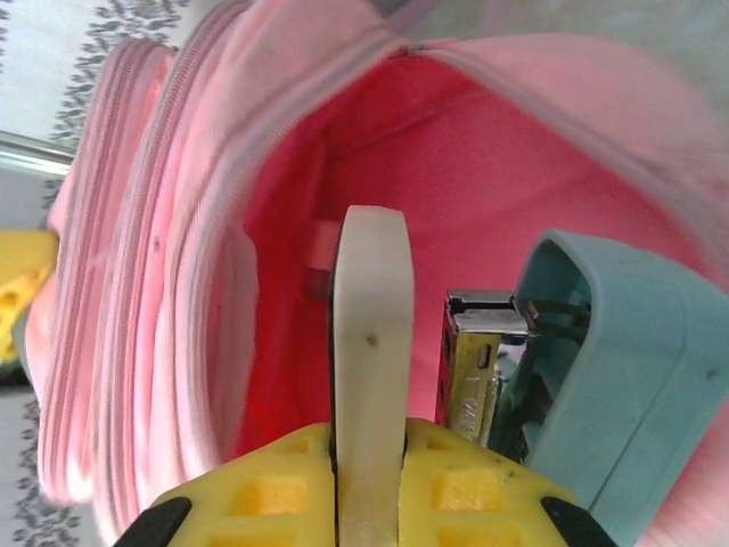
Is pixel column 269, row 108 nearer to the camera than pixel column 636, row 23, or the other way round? Going with pixel column 269, row 108.
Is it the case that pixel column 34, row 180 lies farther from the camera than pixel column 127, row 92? yes
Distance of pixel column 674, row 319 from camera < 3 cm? no
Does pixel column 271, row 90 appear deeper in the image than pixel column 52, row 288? no
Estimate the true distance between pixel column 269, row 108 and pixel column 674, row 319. I'd say 11.5 cm.
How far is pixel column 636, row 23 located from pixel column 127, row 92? Around 31.2 cm.
